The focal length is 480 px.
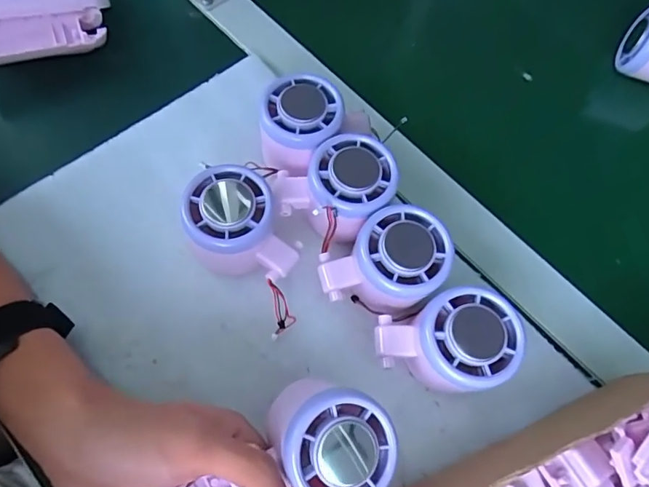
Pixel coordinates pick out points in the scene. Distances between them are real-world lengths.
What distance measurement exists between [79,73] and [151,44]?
0.063 metres

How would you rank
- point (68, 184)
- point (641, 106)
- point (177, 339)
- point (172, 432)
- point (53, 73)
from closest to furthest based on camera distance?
1. point (172, 432)
2. point (177, 339)
3. point (68, 184)
4. point (53, 73)
5. point (641, 106)

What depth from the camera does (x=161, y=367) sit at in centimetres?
29.3

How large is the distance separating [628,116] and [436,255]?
311 mm

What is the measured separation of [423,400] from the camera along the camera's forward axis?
30.3 cm

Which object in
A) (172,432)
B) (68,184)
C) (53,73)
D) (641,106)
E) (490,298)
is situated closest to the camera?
(172,432)

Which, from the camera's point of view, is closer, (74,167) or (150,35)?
(74,167)

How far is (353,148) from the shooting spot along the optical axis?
0.299m

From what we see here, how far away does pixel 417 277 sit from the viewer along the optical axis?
276 mm

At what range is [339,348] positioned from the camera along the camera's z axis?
11.92 inches

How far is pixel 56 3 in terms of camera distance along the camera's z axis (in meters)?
0.376

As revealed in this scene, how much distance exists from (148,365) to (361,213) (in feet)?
0.531

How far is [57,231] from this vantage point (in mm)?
322

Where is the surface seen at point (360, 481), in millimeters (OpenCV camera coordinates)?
(17, 112, 226)

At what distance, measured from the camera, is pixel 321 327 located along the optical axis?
0.308m

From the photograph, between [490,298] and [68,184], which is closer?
[490,298]

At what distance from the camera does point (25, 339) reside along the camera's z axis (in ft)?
0.792

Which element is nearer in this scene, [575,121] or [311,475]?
[311,475]

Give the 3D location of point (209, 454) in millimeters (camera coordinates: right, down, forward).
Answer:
(-52, 95, 212)

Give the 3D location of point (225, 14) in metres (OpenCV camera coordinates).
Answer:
(-0.090, -0.207, 0.430)

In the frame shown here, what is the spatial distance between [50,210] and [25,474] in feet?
0.902

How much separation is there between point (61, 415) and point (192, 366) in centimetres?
8.5

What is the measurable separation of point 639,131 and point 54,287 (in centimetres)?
51.3
